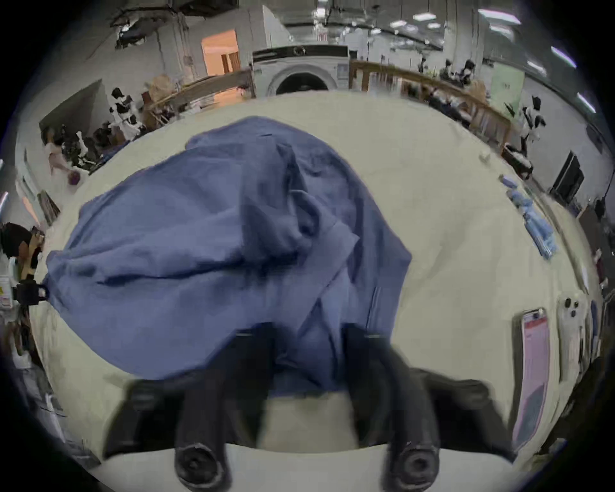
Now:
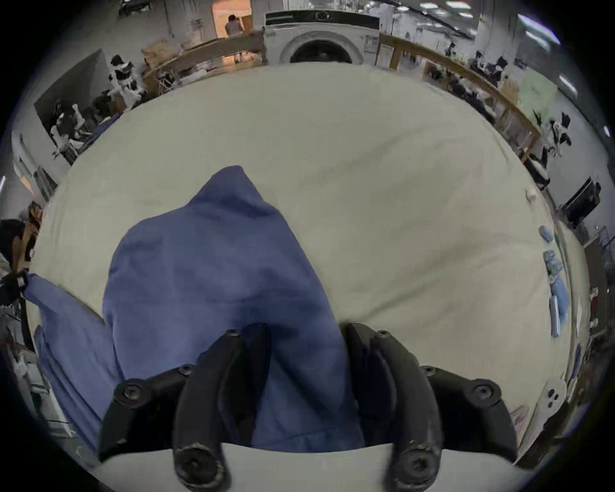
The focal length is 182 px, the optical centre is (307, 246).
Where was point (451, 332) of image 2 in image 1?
[397, 210]
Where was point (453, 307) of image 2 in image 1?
[394, 197]
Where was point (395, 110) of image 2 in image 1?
[352, 115]
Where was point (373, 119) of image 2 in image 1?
[333, 122]
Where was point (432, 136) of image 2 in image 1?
[379, 126]
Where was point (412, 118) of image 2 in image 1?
[364, 119]
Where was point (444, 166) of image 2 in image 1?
[385, 139]
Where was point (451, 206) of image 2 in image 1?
[388, 155]
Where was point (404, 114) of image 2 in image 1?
[358, 117]
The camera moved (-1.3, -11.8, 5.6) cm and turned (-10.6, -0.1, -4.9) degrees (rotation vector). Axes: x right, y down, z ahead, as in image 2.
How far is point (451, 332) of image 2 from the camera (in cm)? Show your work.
Match in image 1: (397, 210)
Lens distortion: too large to triangulate
Estimated depth ≈ 9.6 cm
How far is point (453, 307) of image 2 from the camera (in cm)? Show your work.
Match in image 1: (394, 197)
Lens distortion: too large to triangulate
Estimated depth ≈ 10.3 cm
